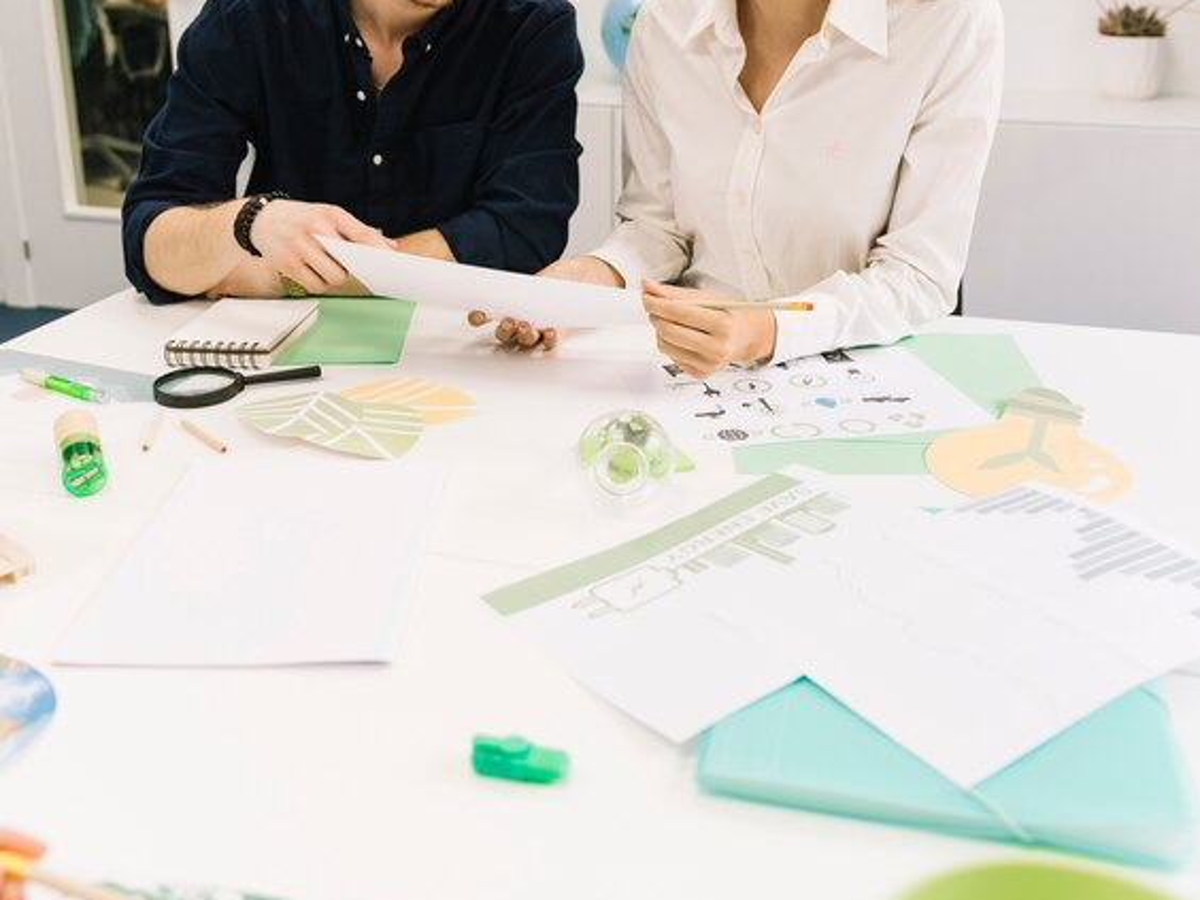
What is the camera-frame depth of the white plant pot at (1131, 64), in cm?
253.9
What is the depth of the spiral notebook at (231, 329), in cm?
134.1
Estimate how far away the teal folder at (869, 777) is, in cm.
65.1
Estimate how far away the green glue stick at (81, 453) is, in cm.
98.7
